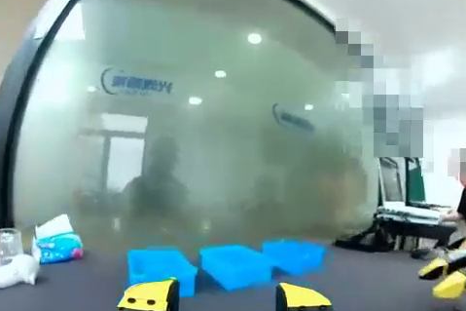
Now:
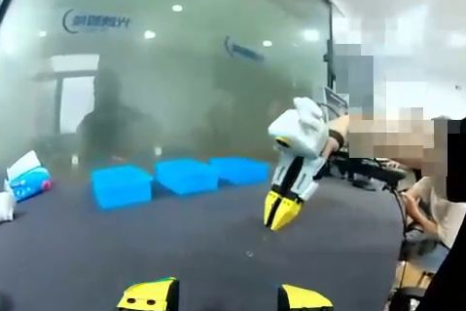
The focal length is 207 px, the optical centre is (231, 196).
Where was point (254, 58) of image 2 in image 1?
[304, 127]
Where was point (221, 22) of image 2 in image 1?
[267, 88]
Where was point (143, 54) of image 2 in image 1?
[190, 120]
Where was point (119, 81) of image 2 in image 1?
[164, 149]
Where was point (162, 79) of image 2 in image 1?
[211, 150]
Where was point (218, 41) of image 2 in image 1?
[266, 109]
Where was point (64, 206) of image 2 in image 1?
[94, 279]
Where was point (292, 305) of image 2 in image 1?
on the gripper
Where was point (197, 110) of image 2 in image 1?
[247, 186]
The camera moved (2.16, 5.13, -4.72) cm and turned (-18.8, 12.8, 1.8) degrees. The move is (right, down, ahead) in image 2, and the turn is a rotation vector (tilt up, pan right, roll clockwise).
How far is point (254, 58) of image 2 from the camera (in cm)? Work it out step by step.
In image 1: (304, 127)
Lens distortion: too large to triangulate
Estimated depth ≈ 78.9 cm
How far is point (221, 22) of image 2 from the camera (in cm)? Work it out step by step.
In image 1: (267, 88)
Lens distortion: too large to triangulate
Estimated depth ≈ 62.8 cm
